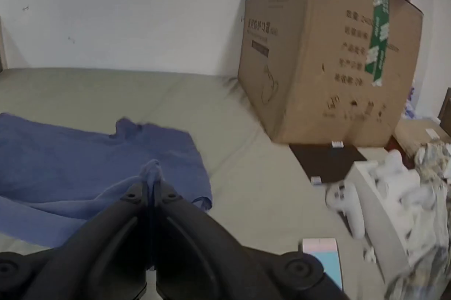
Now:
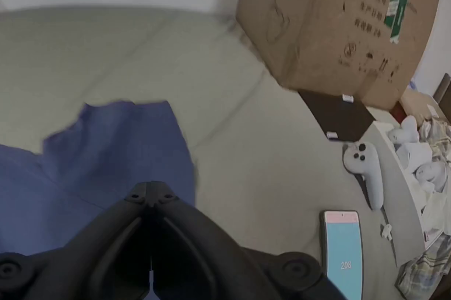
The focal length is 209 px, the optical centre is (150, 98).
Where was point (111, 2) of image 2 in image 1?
[125, 66]
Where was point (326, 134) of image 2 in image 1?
[310, 179]
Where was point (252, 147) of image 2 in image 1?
[241, 196]
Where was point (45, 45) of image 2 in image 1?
[71, 108]
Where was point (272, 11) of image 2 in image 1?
[265, 75]
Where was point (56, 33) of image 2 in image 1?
[79, 97]
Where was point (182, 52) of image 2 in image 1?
[188, 118]
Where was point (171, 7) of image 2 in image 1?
[179, 71]
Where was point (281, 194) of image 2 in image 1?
[263, 230]
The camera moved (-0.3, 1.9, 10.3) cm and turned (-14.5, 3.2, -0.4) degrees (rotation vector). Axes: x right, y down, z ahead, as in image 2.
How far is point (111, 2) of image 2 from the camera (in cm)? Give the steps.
In image 1: (125, 66)
Lens distortion: too large to triangulate
Estimated depth ≈ 94.8 cm
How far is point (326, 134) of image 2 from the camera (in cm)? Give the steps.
In image 1: (310, 179)
Lens distortion: too large to triangulate
Estimated depth ≈ 30.8 cm
